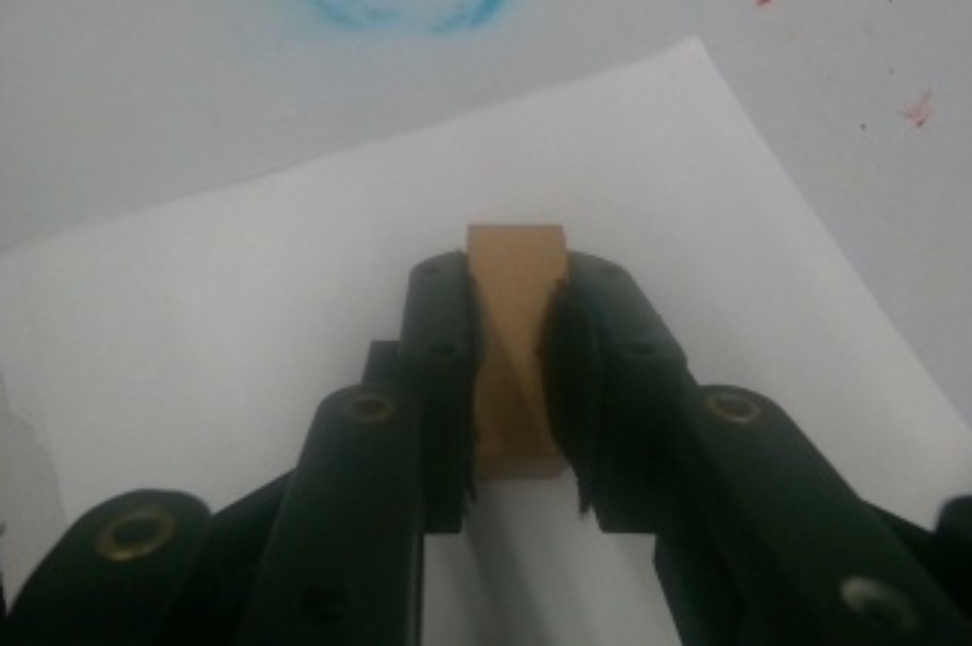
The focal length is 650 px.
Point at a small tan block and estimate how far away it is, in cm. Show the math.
Pixel: (517, 336)
Opposite edges: (517, 226), (517, 475)
Apparent size = 475 - 226 = 249 px
Real size ≈ 3.8 cm
Distance from the camera = focal length · real size / apparent size = 650 · 3.8 / 249 = 9.9 cm
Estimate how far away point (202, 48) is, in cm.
14.3
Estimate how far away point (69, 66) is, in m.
0.140
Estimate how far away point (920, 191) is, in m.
0.133
